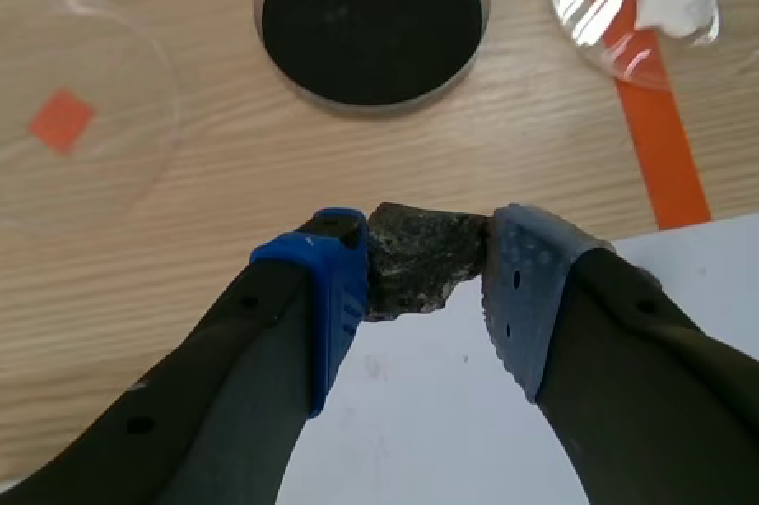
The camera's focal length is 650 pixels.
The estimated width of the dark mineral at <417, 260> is 2.4 cm.
